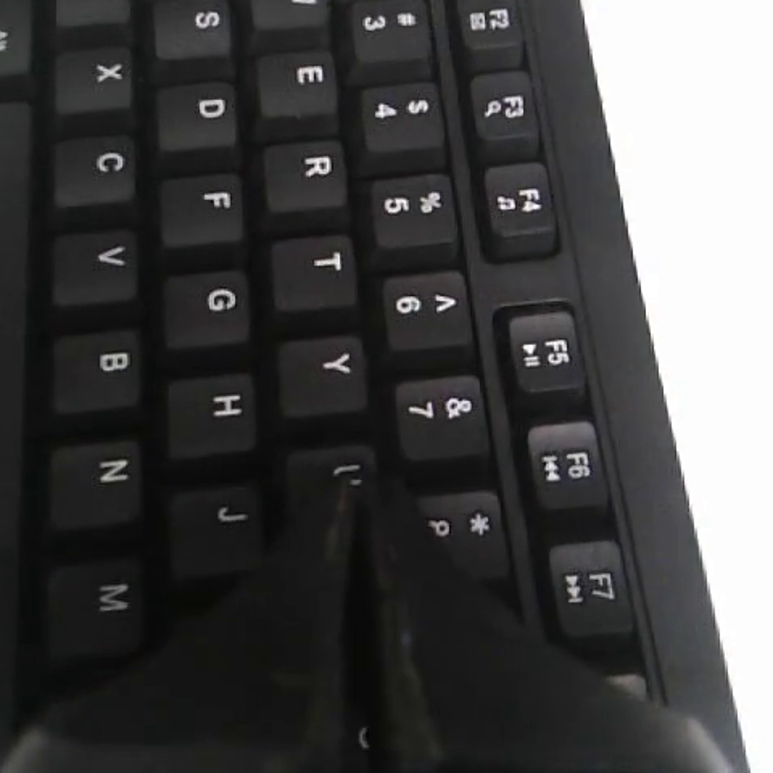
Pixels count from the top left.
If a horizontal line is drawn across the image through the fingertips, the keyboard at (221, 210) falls above it.
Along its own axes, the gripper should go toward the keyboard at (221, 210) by 24 mm left and 48 mm up.
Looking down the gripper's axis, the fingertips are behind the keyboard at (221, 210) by 43 mm.
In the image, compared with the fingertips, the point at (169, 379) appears higher.
